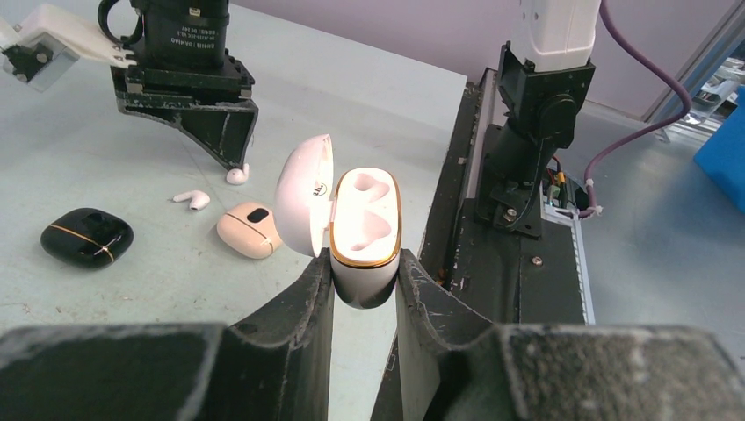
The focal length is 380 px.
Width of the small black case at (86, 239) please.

Around 5.2 cm.

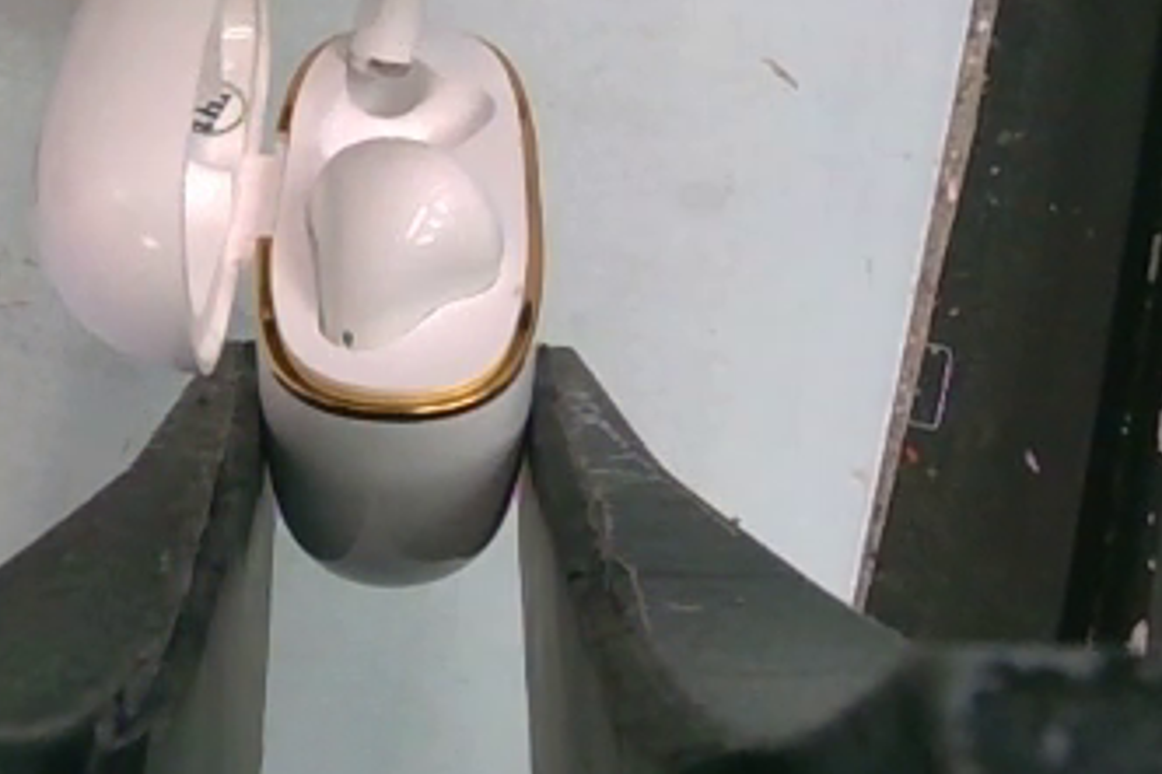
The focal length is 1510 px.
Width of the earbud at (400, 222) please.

Around 1.4 cm.

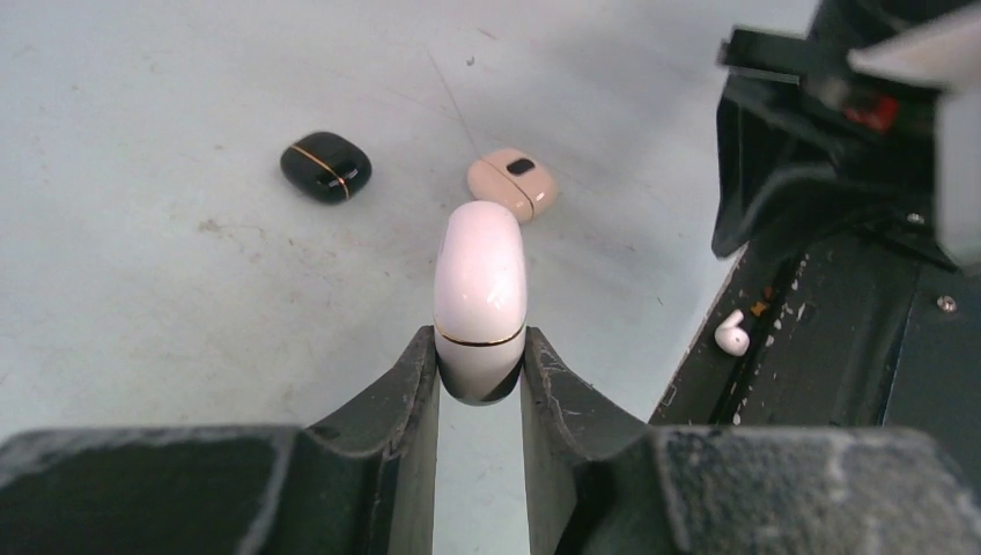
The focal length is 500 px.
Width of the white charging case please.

Around 2.2 cm.

